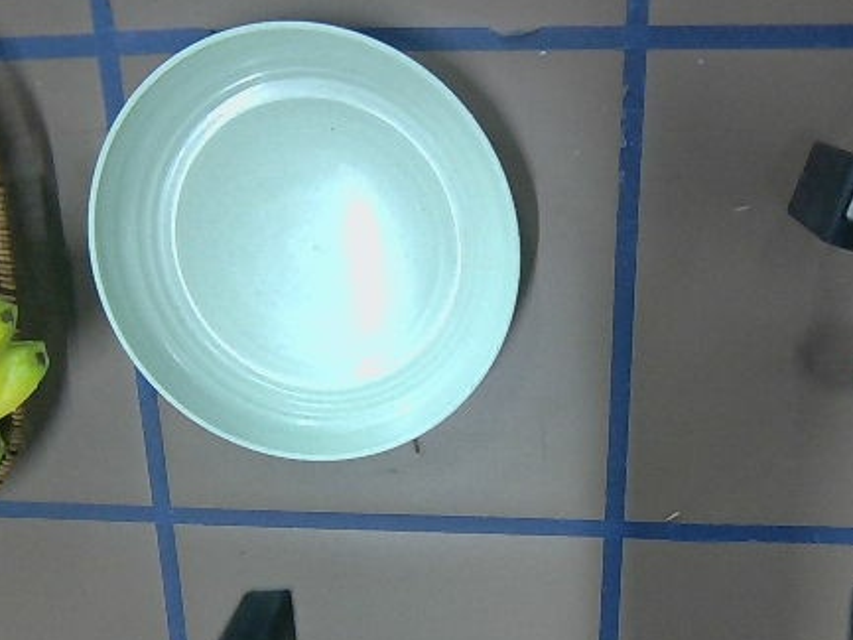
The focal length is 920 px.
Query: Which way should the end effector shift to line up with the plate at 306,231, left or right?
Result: Left.
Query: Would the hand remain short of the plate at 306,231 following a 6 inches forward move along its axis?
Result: Yes.
